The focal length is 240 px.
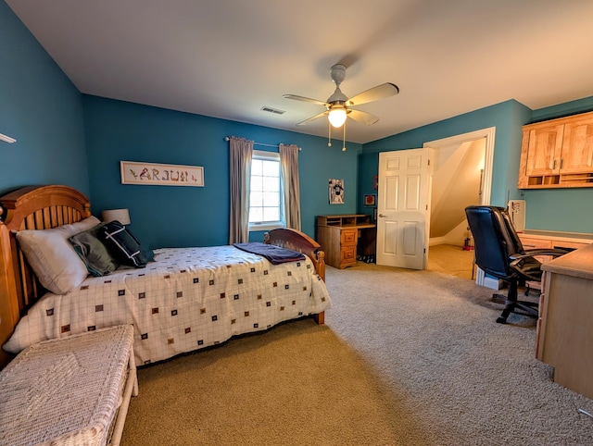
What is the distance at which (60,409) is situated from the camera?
2.86ft

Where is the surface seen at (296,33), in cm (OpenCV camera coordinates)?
(0, -150, 186)

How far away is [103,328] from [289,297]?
1.35 m

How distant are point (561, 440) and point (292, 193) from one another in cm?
380

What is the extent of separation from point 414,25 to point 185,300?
2697mm

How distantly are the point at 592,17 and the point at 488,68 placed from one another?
704mm

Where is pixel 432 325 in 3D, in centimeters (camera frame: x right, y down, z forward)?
(135, 102, 235)

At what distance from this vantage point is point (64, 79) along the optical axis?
2.42 metres

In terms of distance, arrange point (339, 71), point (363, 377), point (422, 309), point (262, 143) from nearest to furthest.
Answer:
point (363, 377), point (339, 71), point (422, 309), point (262, 143)

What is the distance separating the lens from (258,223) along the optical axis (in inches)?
166

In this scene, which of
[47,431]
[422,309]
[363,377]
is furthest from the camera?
[422,309]

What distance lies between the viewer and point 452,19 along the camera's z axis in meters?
1.72

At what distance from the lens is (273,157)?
13.9 feet

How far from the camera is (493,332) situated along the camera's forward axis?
220 centimetres

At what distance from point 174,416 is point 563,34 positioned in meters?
3.86

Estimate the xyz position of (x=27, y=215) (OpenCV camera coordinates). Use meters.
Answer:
(-1.75, -0.05, 1.54)

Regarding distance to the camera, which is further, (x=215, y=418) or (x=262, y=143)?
(x=262, y=143)

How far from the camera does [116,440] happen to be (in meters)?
1.02

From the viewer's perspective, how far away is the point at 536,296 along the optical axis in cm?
297

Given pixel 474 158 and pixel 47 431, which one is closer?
pixel 47 431

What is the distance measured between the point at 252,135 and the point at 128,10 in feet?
7.82

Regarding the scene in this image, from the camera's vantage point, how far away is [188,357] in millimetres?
1884

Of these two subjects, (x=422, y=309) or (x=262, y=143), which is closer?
(x=422, y=309)
